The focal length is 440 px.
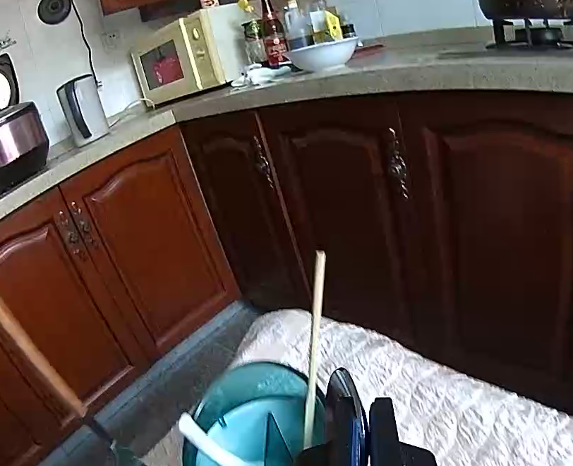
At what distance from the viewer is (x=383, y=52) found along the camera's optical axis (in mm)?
1159

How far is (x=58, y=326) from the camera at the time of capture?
116.4 centimetres

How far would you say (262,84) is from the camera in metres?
1.09

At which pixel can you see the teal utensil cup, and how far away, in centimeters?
[246,450], 33.1 centimeters

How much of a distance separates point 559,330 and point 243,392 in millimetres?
704

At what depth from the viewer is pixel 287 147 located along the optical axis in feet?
3.47

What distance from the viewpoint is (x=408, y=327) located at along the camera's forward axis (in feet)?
3.49

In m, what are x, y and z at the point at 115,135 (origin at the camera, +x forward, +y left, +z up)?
(1.227, 0.519, 0.306)

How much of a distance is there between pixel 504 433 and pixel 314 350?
0.594ft

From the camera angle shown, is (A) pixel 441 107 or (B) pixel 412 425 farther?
(A) pixel 441 107

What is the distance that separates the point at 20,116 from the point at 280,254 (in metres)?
0.91

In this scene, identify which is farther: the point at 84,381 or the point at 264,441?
the point at 84,381

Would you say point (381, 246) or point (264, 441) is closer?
point (264, 441)

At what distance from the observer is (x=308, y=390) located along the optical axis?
0.30 m

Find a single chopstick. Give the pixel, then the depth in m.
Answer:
(314, 351), 0.297 m

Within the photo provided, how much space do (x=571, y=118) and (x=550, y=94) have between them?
0.05 meters

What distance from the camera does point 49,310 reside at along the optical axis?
3.733 feet

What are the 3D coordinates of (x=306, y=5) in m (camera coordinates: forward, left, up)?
(1.264, -0.038, 0.734)

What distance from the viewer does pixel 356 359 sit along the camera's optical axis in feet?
1.43
